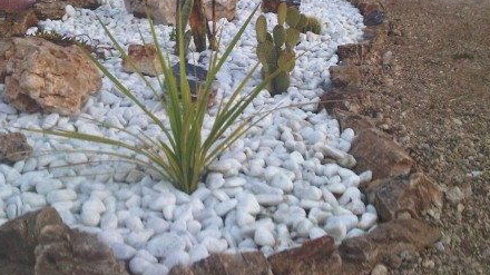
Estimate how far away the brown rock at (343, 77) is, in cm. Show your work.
Edge pixels: (329, 75), (360, 75)
True size ~ 14.8 cm
Apparent size = 360 - 329 = 31 px
Focal length ~ 700 px
Distance from the camera = focal length * true size / apparent size = 700 * 14.8 / 31 = 334.2 cm
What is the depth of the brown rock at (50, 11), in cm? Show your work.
Edge pixels: (34, 10), (65, 10)
True size ~ 20.0 cm
Apparent size = 65 - 34 = 31 px
Distance from the camera = focal length * true size / apparent size = 700 * 20.0 / 31 = 451.6 cm
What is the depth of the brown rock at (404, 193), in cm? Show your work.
Edge pixels: (369, 202), (440, 190)
True size ~ 22.8 cm
Apparent size = sqrt((440 - 369)**2 + (202 - 190)**2) = 72 px
Distance from the camera = focal length * true size / apparent size = 700 * 22.8 / 72 = 221.7 cm
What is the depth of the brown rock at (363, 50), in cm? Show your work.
Edge pixels: (336, 54), (384, 44)
True size ~ 26.4 cm
Apparent size = sqrt((384 - 336)**2 + (54 - 44)**2) = 49 px
Distance from the camera = focal length * true size / apparent size = 700 * 26.4 / 49 = 377.1 cm
